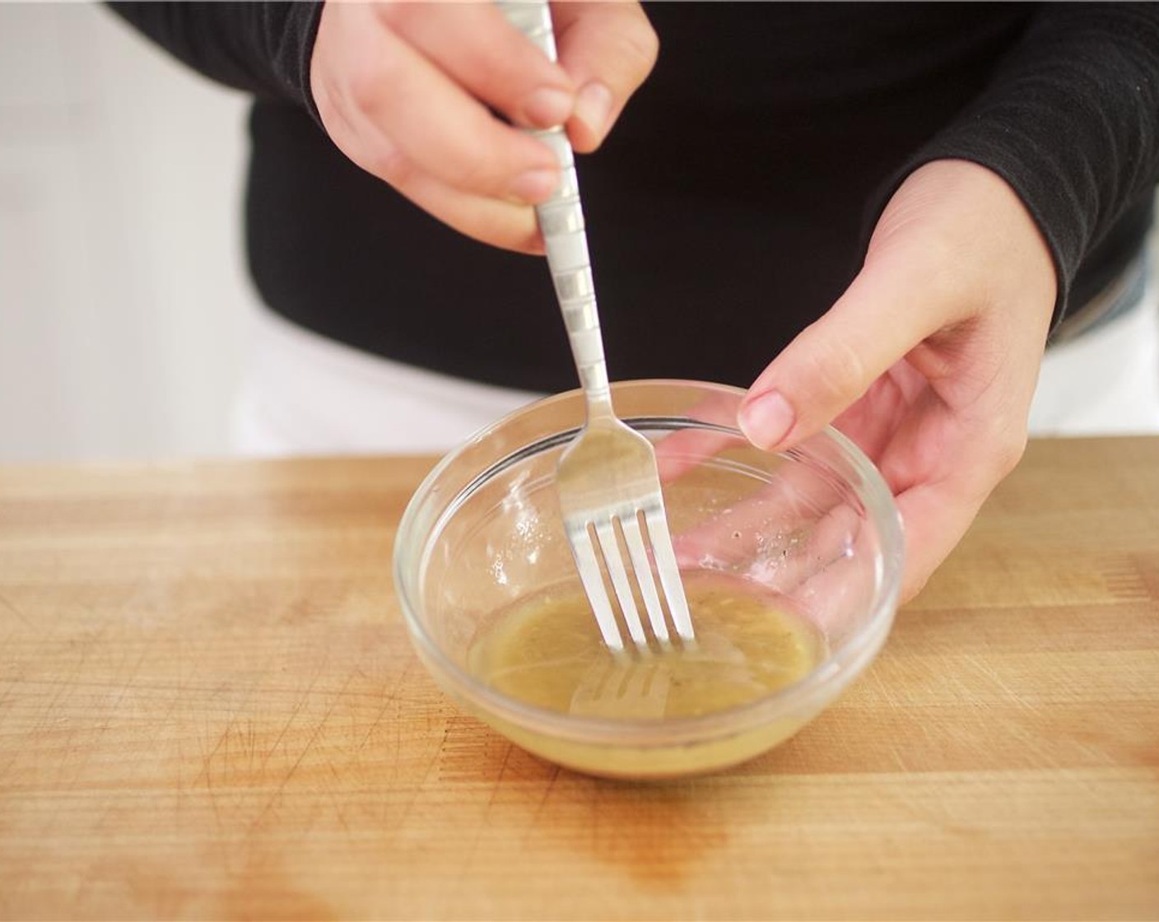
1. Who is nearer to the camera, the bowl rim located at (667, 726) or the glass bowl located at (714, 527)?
bowl rim
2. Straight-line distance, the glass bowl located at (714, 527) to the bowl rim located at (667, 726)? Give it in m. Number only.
0.109
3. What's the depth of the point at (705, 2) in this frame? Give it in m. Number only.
0.607
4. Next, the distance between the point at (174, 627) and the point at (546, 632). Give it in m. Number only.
0.119
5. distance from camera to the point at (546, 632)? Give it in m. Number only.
0.511
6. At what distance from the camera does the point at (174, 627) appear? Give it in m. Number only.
0.557
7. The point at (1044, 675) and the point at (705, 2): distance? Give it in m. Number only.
0.241
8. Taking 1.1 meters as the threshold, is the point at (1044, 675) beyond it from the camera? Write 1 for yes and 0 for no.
0
